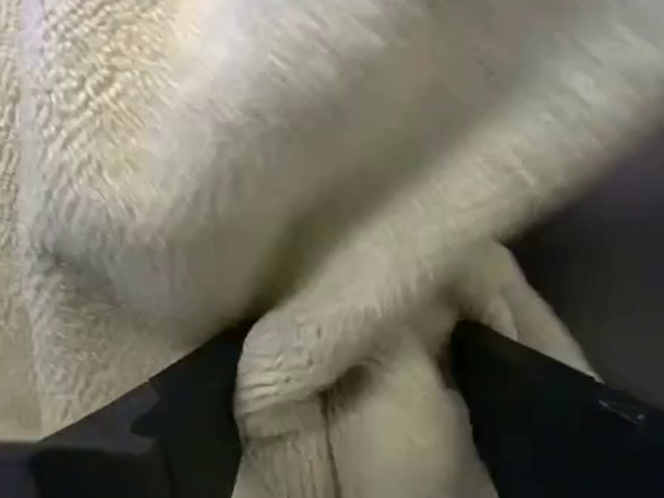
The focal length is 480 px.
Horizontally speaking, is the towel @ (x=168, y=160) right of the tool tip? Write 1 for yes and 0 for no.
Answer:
0
